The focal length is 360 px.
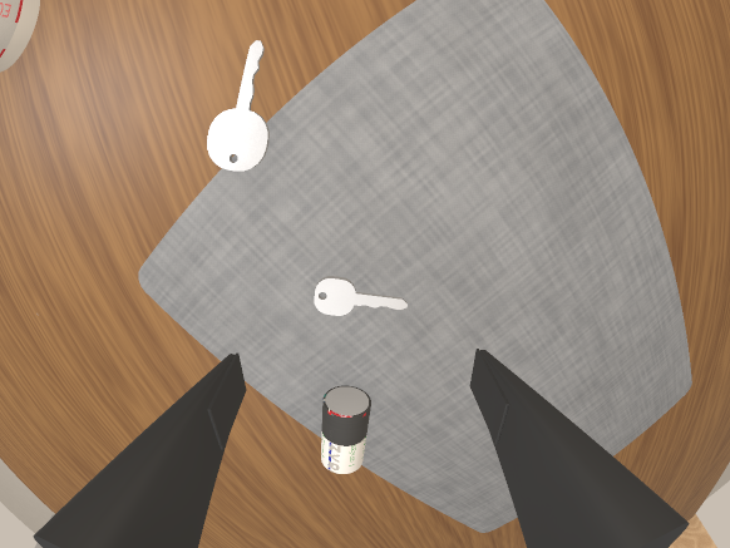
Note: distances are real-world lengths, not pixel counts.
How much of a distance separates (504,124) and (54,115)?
232 mm

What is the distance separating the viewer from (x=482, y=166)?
0.154m

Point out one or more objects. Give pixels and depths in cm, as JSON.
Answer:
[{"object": "key", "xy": [348, 297], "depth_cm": 17.2}, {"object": "battery", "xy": [344, 428], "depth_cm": 17.5}]

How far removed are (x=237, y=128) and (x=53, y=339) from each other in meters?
0.196

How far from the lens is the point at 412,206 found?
16.0 centimetres

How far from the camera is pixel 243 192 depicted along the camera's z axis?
15.4 centimetres

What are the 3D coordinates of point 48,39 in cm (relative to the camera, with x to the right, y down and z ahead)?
(-17.3, -13.0, 11.2)

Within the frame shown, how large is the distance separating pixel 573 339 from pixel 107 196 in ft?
0.907

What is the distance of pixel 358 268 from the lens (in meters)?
0.170

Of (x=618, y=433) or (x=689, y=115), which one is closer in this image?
(x=689, y=115)

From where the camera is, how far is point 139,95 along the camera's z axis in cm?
13.3

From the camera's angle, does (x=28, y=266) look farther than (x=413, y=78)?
Yes

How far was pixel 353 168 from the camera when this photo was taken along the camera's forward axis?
153 millimetres

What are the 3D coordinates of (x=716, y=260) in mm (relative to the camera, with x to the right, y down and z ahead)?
(268, -13, 181)

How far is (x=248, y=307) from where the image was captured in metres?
0.175

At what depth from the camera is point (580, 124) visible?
14.7 cm
